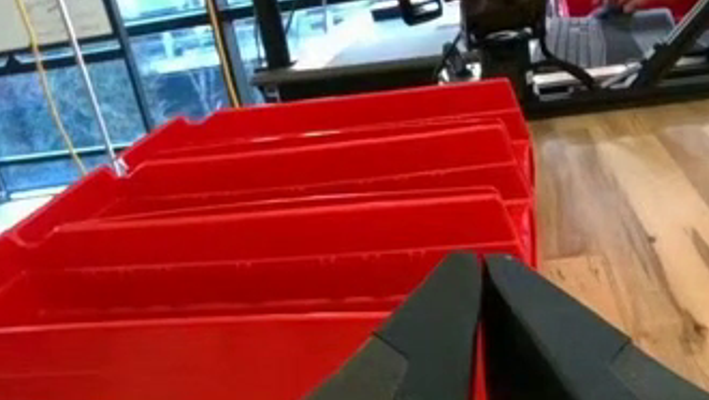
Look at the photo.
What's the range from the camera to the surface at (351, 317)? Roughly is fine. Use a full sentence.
The distance from the camera to the surface at (351, 317) is 26 cm.

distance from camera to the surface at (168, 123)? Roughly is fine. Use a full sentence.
The camera is separated from the surface at (168, 123) by 56 cm.

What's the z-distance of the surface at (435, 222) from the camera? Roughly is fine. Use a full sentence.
The surface at (435, 222) has a depth from the camera of 34 cm.

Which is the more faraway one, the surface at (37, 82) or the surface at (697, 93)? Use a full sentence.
Of the surface at (37, 82) and the surface at (697, 93), the more distant from the viewpoint is the surface at (37, 82).

